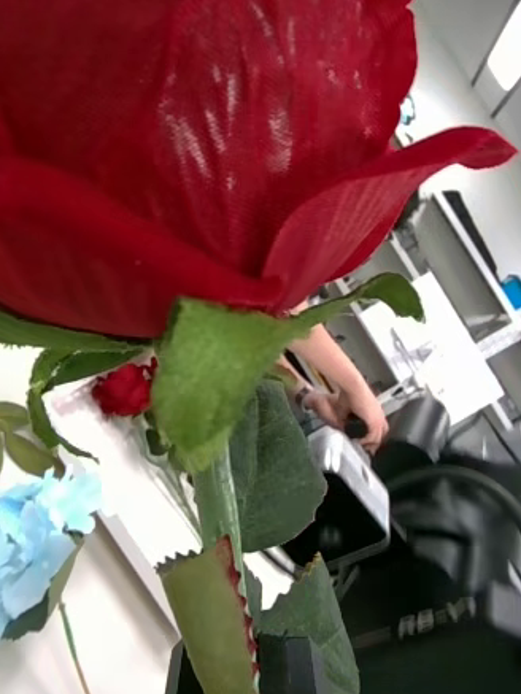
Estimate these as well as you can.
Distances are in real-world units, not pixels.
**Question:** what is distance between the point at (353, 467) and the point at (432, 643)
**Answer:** 6.3 cm.

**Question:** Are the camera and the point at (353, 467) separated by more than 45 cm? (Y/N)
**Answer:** N.

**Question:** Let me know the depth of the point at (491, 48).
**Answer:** 473.4 cm.

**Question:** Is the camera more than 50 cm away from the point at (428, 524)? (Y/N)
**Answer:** N.

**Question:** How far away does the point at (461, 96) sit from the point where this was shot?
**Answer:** 549.8 cm.

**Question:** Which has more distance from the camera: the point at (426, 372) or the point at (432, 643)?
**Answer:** The point at (426, 372).

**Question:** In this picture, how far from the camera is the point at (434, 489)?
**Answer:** 29.7 cm.

